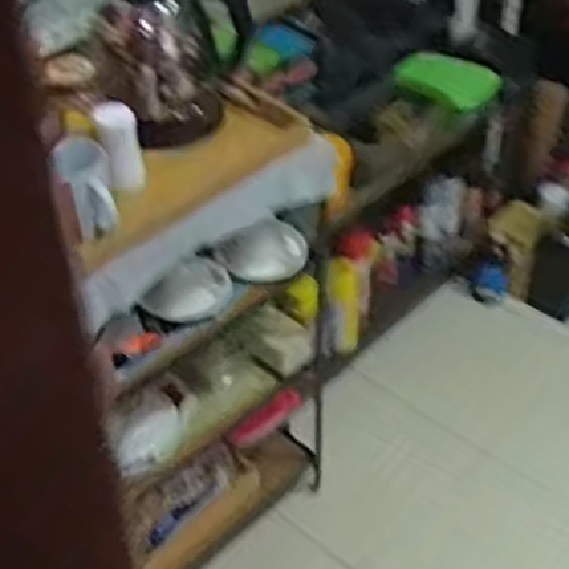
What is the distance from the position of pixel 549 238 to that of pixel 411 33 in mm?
523

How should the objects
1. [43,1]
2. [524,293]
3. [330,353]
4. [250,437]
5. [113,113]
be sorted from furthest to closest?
[524,293]
[330,353]
[250,437]
[43,1]
[113,113]

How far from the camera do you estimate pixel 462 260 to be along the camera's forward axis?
2.08 metres

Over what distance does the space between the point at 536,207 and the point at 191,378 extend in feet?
3.28

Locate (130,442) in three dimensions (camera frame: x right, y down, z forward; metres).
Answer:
(-0.221, 0.227, 1.350)

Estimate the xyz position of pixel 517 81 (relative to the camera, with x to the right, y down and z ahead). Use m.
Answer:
(0.505, -0.437, 2.109)

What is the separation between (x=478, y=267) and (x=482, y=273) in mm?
17

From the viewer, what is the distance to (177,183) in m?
1.27

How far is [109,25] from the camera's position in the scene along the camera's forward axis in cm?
125.3

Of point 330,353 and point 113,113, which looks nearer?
point 113,113

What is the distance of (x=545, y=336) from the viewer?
80.76 inches

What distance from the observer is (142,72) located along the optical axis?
1281mm

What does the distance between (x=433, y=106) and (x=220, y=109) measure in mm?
584

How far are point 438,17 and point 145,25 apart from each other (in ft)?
2.95

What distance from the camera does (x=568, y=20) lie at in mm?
2087

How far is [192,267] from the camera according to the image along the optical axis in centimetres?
130.7

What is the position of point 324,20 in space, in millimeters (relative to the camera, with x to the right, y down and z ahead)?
(73, -483, 1794)

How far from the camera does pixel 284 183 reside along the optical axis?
1309 millimetres

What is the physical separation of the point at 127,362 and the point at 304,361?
35.0 centimetres

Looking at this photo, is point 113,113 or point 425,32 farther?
point 425,32

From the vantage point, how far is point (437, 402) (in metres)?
1.95

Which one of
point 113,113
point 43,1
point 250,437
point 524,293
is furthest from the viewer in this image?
point 524,293
